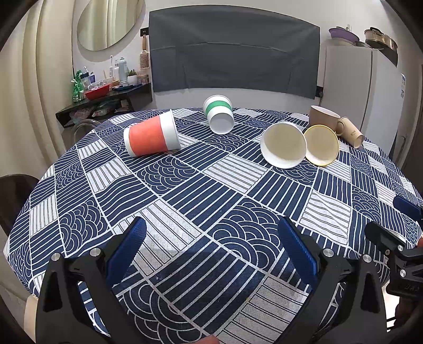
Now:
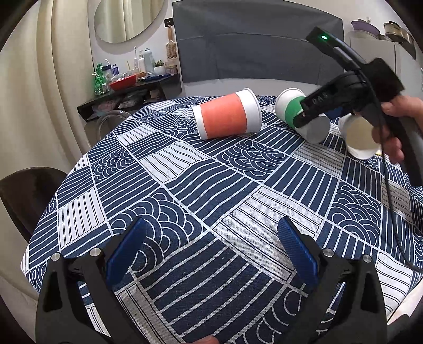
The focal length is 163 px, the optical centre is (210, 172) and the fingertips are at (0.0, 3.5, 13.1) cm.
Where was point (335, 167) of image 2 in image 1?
[247, 182]
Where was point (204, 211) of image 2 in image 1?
[112, 215]
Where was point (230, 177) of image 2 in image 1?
[138, 190]
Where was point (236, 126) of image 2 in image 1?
[156, 146]
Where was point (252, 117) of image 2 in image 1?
[170, 137]
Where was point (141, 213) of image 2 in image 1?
[77, 214]
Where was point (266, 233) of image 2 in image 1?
[145, 237]
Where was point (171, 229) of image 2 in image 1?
[90, 226]
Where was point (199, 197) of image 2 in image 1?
[112, 205]
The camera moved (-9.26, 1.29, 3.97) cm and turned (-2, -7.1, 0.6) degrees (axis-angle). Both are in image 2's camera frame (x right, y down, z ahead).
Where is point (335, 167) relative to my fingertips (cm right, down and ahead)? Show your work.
Match in image 1: (247, 182)
Lens distortion: too large to triangulate
Depth by eye ≈ 17.5 cm
Right of the camera ≈ 17.1 cm
Down from the camera ≈ -0.8 cm
From the fingertips = (right, down, depth) − fingertips = (17.1, -0.8, 17.5) − (0.0, 3.5, 13.1) = (17.1, -4.3, 4.4) cm
Would closing now pinch that exact spot? no
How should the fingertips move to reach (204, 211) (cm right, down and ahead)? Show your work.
Match in image 1: (112, 215)
Lens distortion: too large to triangulate
Depth by eye ≈ 14.3 cm
Right of the camera = (x − centre x) × depth / focal length = (204 − 210) × 14.3 / 163 = -0.5 cm
Down from the camera = (y − centre y) × depth / focal length = (211 − 172) × 14.3 / 163 = 3.4 cm
From the fingertips = (right, down, depth) − fingertips = (-0.5, 3.4, 14.3) − (0.0, 3.5, 13.1) = (-0.5, -0.1, 1.2) cm
Would closing now pinch that exact spot? maybe
